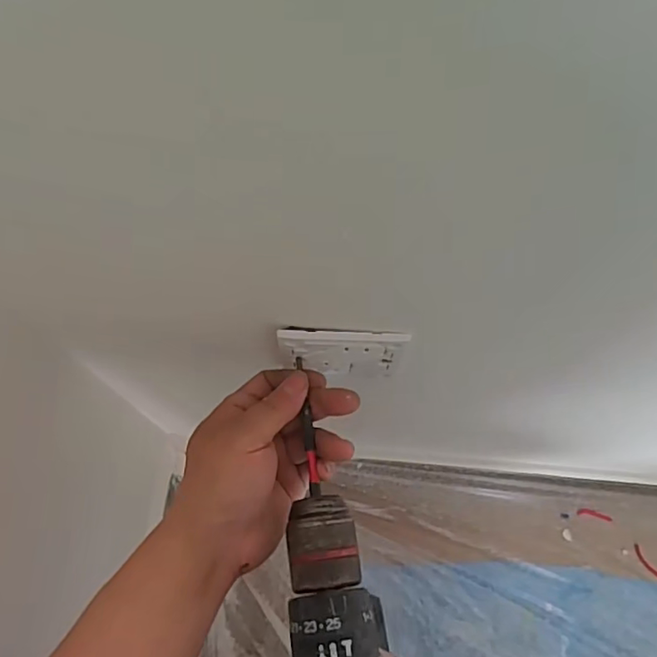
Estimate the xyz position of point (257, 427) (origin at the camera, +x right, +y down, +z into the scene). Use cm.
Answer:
(-4.3, 5.9, 33.4)

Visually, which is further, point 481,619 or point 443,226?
point 443,226

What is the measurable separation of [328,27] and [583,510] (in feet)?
2.134

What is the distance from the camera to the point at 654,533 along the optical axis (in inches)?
27.32

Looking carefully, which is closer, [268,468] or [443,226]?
[268,468]

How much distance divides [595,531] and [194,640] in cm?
57.7

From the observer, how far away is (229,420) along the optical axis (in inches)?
13.58

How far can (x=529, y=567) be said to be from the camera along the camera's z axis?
2.289ft

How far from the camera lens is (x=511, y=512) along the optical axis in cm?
71.5

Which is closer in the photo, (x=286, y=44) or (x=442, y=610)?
(x=286, y=44)

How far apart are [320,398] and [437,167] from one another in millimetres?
482

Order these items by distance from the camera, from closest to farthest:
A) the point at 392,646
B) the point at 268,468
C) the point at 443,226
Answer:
the point at 268,468, the point at 392,646, the point at 443,226

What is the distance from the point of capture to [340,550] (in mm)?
315

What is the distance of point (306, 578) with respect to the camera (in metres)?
0.308

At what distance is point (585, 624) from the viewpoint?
66.4 cm

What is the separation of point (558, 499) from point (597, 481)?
0.054 metres

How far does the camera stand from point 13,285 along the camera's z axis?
0.398m

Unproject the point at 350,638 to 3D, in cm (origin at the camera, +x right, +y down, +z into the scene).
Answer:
(1.2, 16.3, 29.4)

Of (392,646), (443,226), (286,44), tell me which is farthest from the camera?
(443,226)

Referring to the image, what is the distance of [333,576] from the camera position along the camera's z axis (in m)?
0.309

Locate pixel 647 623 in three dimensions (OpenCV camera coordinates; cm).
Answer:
(38.0, 35.1, 66.6)

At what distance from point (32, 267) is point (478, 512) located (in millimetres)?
580
